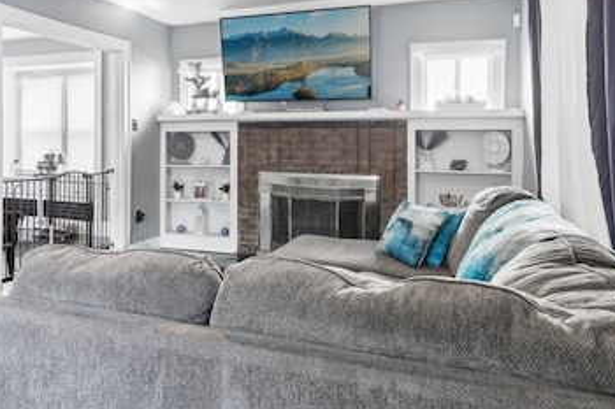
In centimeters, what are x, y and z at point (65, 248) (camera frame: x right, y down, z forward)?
(-63, 12, 139)

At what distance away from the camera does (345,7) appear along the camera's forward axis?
5204 millimetres

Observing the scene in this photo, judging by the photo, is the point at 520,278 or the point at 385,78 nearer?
the point at 520,278

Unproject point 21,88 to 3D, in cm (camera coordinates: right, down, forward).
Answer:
(-360, -145, 650)

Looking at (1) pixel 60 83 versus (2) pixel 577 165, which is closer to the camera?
(2) pixel 577 165

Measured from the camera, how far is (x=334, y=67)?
537 cm

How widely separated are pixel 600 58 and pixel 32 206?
5.52m

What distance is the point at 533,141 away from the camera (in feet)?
14.3

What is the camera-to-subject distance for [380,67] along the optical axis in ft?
18.0

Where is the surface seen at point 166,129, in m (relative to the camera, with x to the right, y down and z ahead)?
(-1.52, -0.81, 5.81)

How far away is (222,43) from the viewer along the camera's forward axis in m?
5.45

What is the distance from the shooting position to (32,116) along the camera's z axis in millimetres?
6501

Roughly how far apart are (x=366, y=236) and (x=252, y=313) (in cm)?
427

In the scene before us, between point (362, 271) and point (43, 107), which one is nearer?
point (362, 271)

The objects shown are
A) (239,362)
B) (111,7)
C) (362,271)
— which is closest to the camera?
(239,362)

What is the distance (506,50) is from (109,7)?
362 centimetres

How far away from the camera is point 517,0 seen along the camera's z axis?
513 centimetres

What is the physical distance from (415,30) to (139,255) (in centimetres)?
464

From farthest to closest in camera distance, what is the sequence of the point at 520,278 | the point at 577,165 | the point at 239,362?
the point at 577,165
the point at 520,278
the point at 239,362

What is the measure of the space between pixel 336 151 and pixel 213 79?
5.52ft

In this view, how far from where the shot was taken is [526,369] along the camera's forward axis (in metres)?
0.97

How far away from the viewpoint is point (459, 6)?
5246mm

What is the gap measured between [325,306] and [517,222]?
5.60 feet
